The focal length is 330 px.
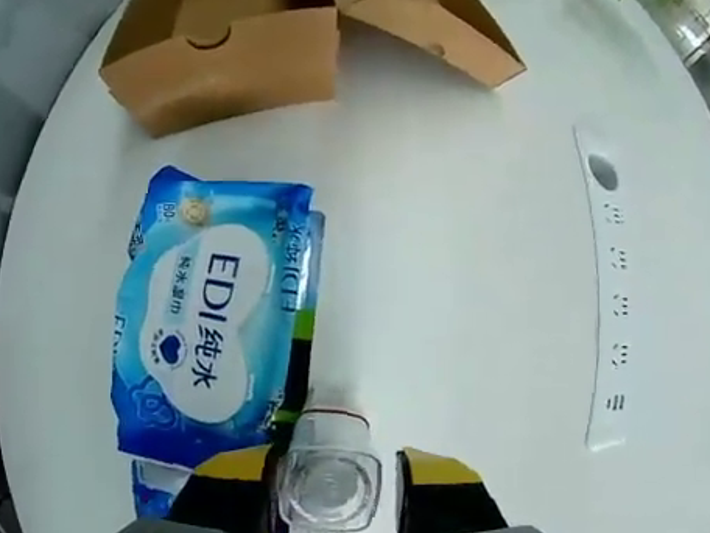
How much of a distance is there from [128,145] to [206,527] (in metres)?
0.282

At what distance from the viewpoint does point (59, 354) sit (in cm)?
17.7

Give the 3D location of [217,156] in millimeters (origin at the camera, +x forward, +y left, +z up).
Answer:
(219, 100, 83)

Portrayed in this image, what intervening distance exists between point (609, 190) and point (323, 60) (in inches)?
10.88

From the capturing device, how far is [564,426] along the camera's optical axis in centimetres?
19.5

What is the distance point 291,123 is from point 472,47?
5.70 inches

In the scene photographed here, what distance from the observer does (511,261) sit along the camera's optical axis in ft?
0.714

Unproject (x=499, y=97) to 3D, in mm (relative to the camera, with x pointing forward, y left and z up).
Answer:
(251, -131, 155)

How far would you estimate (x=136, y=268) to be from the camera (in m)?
0.168

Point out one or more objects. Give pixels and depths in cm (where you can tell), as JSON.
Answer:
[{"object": "clear bottle", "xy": [326, 487]}, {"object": "socket strip", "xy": [611, 300], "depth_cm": 21.9}, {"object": "blue wipes pack", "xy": [204, 332], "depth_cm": 16.1}]

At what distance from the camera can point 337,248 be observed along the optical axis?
210 millimetres

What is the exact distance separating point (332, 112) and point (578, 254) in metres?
0.224

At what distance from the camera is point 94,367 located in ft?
0.586

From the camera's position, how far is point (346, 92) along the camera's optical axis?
0.782ft

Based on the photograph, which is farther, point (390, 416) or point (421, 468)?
point (390, 416)

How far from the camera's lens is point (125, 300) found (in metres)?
0.164

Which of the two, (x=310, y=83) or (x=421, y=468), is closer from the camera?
(x=421, y=468)

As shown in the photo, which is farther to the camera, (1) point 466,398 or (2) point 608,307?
(2) point 608,307
